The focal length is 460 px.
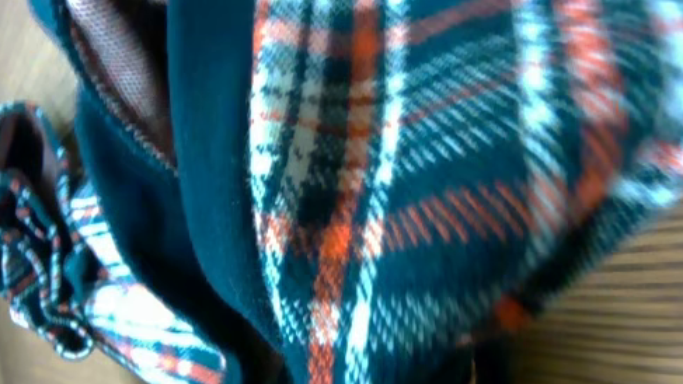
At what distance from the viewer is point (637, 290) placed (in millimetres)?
90

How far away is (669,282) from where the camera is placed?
0.087 meters

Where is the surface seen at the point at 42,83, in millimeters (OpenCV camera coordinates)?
(-235, -86, 353)

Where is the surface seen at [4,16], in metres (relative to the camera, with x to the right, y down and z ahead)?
(-0.304, -0.159, 0.404)

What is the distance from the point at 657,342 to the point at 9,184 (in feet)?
0.963

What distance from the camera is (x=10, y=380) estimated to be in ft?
2.463

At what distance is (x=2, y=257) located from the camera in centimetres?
25.3

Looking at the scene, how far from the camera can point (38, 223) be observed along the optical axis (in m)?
0.252

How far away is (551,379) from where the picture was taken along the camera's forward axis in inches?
4.14

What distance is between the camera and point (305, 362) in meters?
0.069

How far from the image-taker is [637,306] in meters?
0.091

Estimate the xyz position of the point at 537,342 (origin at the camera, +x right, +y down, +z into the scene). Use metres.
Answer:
(0.046, 0.035, 0.106)

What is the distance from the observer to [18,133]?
25.5 cm
